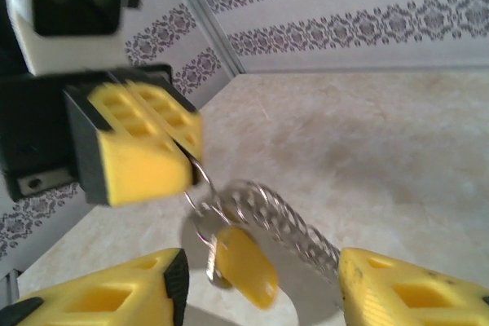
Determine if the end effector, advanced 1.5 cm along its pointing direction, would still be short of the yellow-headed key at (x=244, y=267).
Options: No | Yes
Yes
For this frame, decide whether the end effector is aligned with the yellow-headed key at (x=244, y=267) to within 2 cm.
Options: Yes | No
No
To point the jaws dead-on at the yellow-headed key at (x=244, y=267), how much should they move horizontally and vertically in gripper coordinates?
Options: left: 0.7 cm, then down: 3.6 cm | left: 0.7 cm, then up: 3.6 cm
left: 0.7 cm, then down: 3.6 cm
